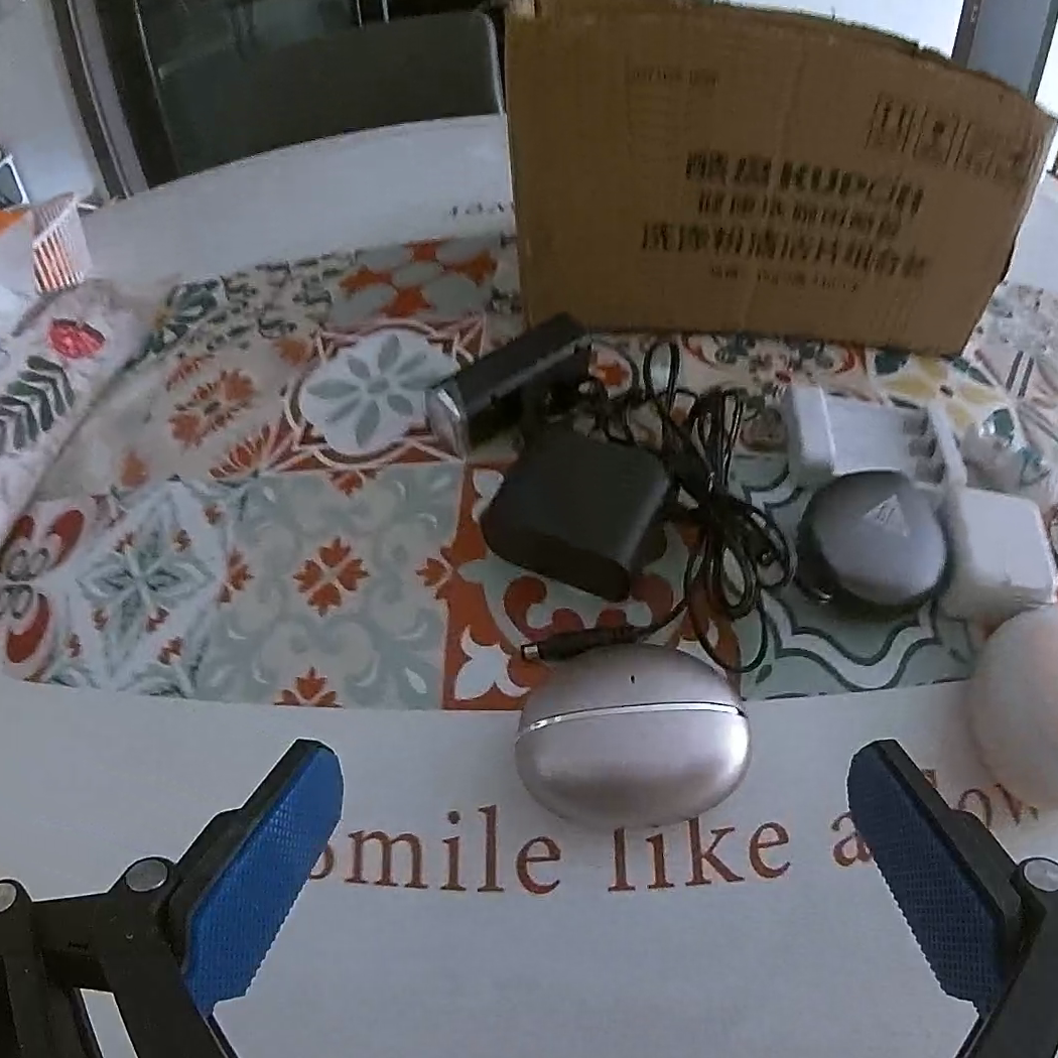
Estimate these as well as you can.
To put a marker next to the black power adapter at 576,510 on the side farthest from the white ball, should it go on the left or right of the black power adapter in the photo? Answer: left
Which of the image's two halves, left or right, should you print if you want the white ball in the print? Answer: right
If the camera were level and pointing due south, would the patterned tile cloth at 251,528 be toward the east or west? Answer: east
